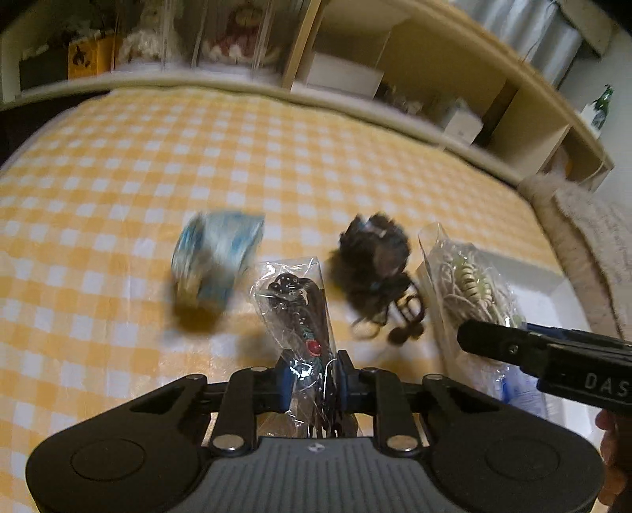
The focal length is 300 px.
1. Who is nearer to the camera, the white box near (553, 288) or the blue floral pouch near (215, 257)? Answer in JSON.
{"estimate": "blue floral pouch"}
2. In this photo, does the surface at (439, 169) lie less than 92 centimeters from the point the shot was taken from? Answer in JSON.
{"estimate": true}
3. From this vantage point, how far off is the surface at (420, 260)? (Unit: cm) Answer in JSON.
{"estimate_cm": 33.8}
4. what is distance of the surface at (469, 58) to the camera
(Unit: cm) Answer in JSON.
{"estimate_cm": 55.4}
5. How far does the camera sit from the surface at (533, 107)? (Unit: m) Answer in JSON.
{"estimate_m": 0.572}
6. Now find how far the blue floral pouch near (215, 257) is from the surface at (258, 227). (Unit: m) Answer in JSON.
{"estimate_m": 0.049}
